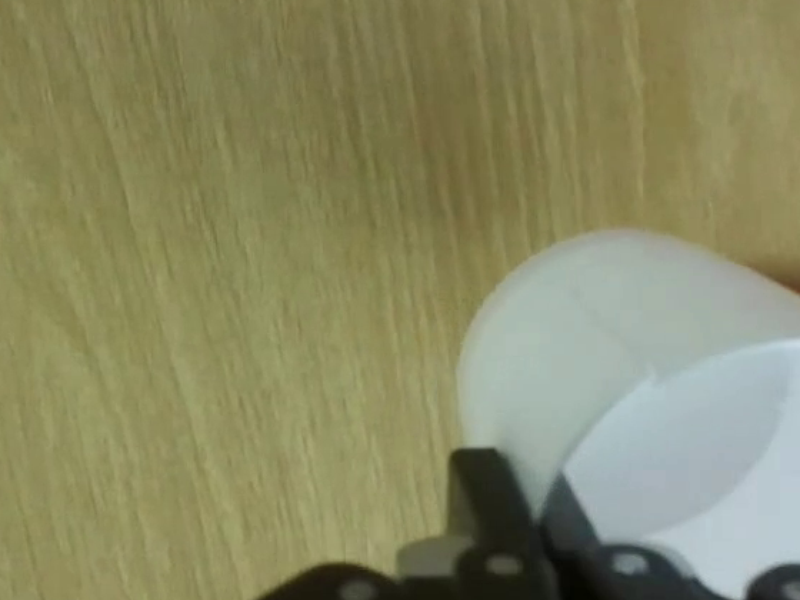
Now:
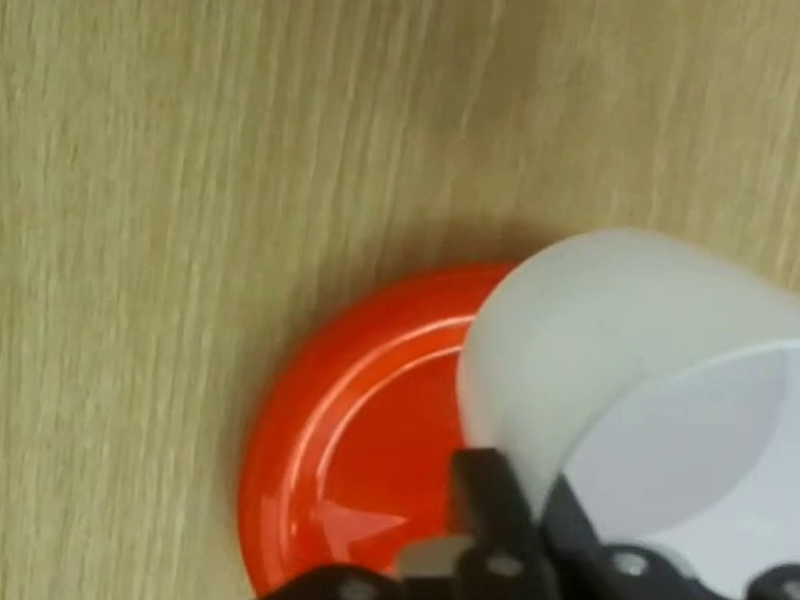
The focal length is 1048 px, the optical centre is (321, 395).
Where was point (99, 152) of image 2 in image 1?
[318, 316]
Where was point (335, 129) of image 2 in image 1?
[517, 231]
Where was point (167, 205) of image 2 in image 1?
[388, 344]
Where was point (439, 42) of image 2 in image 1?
[589, 122]
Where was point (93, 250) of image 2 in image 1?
[336, 402]
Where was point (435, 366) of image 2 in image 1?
hidden
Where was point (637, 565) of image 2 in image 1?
on the gripper
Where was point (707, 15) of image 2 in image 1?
out of view
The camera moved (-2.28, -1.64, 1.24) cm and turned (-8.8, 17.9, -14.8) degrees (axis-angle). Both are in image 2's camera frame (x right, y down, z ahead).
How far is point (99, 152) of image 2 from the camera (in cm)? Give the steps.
Same point in image 1: (318, 316)
Lens distortion: small
With the camera's turn undone = (318, 316) rotated by (8.8, -17.9, 14.8) degrees = (23, 101)
Shift in x = 23 − 99 = -76 px
Pixels from centre = 23 − 321 = -298 px
Depth = (focal length × move right − pixels from centre × move ahead) / shift = (1048 × (-2.28) − (-298) × 1.24) / (-76) = (-2389.44 − (-369.52)) / (-76) = -2019.92 / (-76) = 26.6 cm
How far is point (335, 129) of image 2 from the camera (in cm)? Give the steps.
Same point in image 1: (517, 231)
Lens distortion: small
With the camera's turn undone = (517, 231) rotated by (8.8, -17.9, 14.8) degrees = (248, 80)
Shift in x = 248 − 335 = -87 px
Pixels from centre = 248 − 321 = -73 px
Depth = (focal length × move right − pixels from centre × move ahead) / shift = (1048 × (-2.28) − (-73) × 1.24) / (-87) = (-2389.44 − (-90.52)) / (-87) = -2298.92 / (-87) = 26.4 cm
